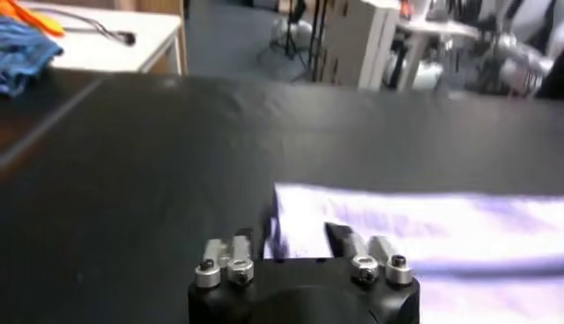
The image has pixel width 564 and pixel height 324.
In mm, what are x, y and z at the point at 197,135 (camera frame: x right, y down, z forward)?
(-126, -41, 428)

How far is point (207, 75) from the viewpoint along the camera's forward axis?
107.94 inches

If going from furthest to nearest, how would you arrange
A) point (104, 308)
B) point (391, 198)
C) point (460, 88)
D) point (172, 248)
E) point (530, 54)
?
1. point (460, 88)
2. point (530, 54)
3. point (391, 198)
4. point (172, 248)
5. point (104, 308)

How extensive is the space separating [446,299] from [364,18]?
4.226 feet

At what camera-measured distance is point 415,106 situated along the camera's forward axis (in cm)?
58.7

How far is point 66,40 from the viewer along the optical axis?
0.71 metres

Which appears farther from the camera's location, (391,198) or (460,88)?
(460,88)

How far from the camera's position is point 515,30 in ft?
5.57

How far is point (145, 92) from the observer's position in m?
0.52

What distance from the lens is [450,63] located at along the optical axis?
12.259 ft

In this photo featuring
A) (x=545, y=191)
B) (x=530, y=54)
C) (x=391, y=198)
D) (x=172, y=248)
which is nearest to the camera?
(x=172, y=248)

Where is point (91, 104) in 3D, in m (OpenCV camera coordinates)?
(-0.312, -0.095, 0.466)

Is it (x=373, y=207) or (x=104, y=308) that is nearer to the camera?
(x=104, y=308)

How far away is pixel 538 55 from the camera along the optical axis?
1.55 metres

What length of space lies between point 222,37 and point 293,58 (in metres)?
1.08

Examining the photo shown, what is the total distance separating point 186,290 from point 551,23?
227.7 cm

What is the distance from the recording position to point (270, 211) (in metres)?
0.32

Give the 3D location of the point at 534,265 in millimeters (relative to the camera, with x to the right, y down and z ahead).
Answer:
(242, 99, 276)

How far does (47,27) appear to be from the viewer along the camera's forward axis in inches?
22.20

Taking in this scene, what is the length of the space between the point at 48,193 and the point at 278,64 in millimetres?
3062

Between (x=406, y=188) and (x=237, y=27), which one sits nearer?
(x=406, y=188)

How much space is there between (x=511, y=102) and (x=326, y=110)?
46.3 centimetres

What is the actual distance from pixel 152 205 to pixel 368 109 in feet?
1.37
